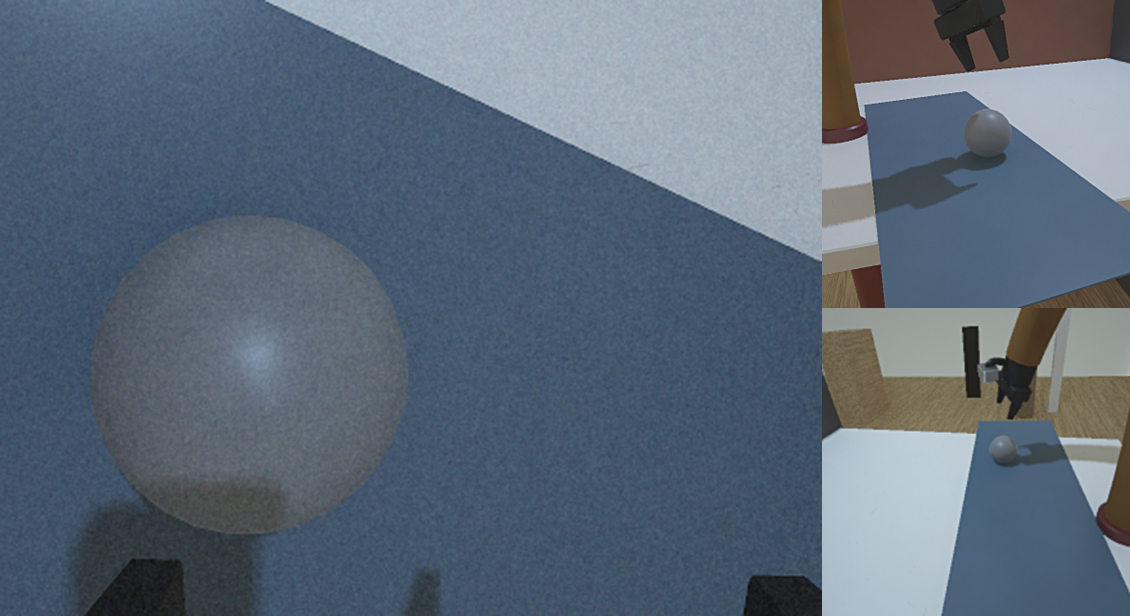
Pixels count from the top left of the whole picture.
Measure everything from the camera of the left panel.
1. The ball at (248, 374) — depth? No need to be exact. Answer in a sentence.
From the lens, the ball at (248, 374) is about 6 in away.
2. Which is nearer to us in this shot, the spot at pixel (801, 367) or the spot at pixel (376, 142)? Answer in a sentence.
Of the spot at pixel (376, 142) and the spot at pixel (801, 367), the one nearer the lens is the spot at pixel (376, 142).
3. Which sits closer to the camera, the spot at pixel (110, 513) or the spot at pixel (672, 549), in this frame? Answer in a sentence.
Of the spot at pixel (110, 513) and the spot at pixel (672, 549), the camera is closer to the spot at pixel (110, 513).
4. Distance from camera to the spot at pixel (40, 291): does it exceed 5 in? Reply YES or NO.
YES.
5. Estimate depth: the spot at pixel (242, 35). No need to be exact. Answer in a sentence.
From the viewpoint of this photo, the spot at pixel (242, 35) is 8 in away.
